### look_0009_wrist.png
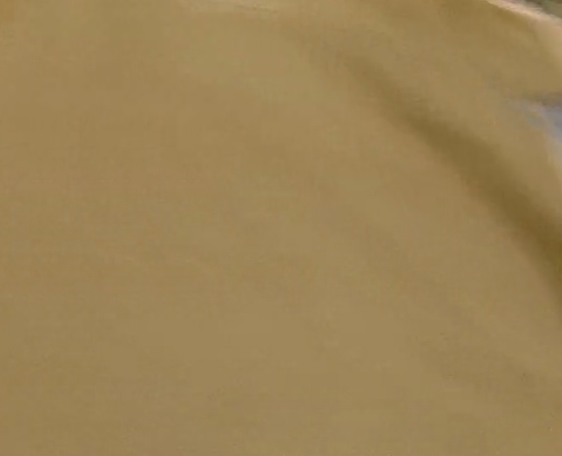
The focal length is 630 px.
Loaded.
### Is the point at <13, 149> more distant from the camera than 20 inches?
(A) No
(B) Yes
(A) No

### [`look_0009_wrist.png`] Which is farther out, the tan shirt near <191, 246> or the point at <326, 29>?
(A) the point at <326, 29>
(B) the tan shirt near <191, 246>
(A) the point at <326, 29>

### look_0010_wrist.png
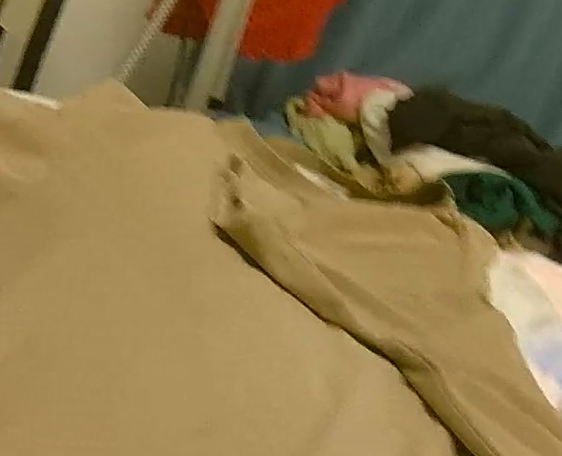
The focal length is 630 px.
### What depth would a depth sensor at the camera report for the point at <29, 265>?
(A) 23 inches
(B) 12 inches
(B) 12 inches

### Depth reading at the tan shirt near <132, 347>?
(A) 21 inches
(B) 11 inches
(B) 11 inches

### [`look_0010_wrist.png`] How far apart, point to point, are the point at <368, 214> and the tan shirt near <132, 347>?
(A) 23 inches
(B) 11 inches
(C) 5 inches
(B) 11 inches

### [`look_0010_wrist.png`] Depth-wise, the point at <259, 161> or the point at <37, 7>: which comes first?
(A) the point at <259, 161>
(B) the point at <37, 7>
(A) the point at <259, 161>

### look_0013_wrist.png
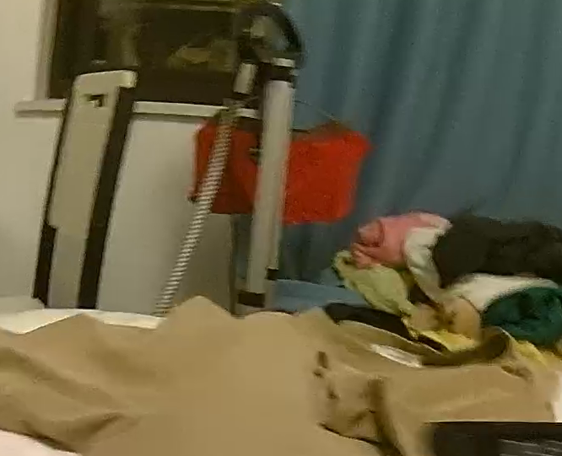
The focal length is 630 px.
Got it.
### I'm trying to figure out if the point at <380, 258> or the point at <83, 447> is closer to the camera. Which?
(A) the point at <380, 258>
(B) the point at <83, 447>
(B) the point at <83, 447>

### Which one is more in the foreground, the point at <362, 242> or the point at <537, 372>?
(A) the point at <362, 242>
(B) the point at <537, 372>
(B) the point at <537, 372>

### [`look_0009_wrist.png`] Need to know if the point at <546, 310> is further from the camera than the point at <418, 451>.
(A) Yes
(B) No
(A) Yes

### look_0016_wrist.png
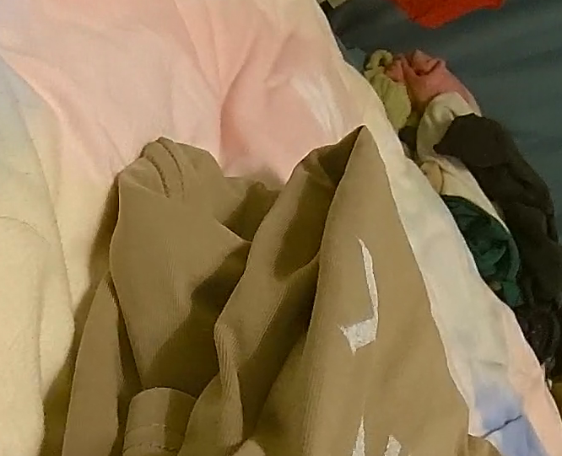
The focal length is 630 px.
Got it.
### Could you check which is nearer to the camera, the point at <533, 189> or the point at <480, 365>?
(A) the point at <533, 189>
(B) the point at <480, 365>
(B) the point at <480, 365>

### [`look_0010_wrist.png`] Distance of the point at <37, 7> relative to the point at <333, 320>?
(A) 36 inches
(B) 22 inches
(A) 36 inches

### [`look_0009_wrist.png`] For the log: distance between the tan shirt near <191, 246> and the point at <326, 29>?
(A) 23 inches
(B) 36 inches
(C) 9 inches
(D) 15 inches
(C) 9 inches

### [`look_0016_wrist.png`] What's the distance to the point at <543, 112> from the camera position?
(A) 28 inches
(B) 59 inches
(B) 59 inches

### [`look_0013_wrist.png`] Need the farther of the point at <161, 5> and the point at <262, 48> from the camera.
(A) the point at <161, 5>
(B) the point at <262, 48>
(A) the point at <161, 5>

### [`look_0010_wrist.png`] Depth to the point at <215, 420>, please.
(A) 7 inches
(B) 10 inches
(B) 10 inches

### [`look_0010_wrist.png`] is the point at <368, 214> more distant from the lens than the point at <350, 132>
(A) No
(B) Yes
(A) No

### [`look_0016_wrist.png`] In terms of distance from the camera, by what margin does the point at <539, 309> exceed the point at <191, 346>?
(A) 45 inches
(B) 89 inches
(A) 45 inches

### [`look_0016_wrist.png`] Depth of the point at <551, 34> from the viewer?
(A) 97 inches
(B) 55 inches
(B) 55 inches

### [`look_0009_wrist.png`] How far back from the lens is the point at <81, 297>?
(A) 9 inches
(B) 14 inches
(A) 9 inches

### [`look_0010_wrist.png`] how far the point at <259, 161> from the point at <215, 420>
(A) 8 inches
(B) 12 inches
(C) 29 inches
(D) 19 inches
(B) 12 inches

